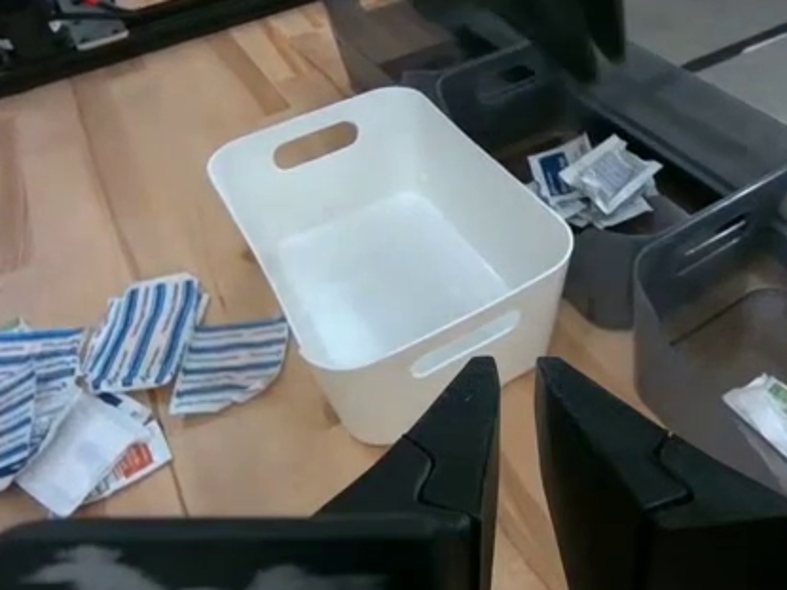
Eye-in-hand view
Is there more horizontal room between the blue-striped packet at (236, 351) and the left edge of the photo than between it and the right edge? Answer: No
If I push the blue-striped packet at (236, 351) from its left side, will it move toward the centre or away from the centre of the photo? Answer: Toward the centre
